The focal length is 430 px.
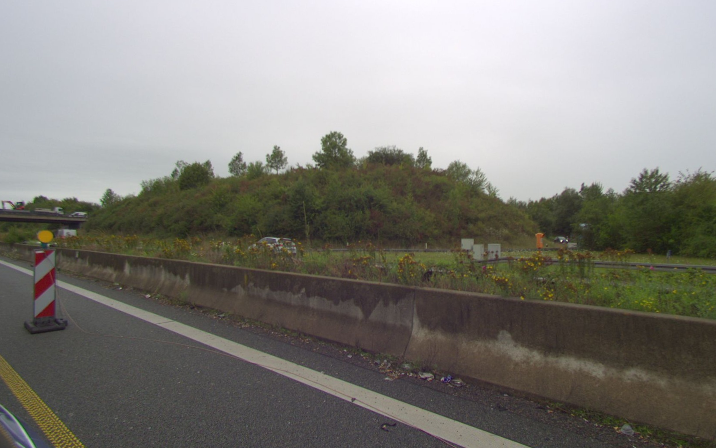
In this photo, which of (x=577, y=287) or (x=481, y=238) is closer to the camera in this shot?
(x=577, y=287)

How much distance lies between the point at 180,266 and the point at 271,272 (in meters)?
3.51

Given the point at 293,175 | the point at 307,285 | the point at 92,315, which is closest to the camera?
the point at 307,285

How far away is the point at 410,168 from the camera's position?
7708 cm

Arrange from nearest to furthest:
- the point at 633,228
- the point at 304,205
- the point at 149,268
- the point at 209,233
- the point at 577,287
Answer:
the point at 577,287
the point at 149,268
the point at 633,228
the point at 304,205
the point at 209,233

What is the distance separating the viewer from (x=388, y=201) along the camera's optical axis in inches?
2576

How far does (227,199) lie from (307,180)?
13.4 metres

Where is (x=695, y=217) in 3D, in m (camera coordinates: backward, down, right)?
(-33.14, -0.52, 26.44)

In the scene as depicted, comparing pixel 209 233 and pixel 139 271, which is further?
pixel 209 233

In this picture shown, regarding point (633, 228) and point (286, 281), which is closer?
point (286, 281)

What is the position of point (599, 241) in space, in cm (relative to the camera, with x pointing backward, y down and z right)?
(-4269, 168, 2420)

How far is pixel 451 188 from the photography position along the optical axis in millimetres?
70828

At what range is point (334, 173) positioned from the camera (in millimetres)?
73335

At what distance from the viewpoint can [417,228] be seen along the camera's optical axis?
189 ft

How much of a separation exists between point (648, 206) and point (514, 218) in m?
39.7

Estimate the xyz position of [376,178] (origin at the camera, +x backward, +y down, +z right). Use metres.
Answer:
(-69.82, -7.18, 3.00)

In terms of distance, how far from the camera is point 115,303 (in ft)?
29.7

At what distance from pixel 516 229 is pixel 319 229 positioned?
1298 inches

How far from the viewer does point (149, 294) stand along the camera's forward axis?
9931 mm

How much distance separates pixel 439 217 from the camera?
2460 inches

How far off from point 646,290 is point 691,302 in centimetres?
39

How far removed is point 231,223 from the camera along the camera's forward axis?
63517 mm

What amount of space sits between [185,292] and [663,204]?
38.4 metres
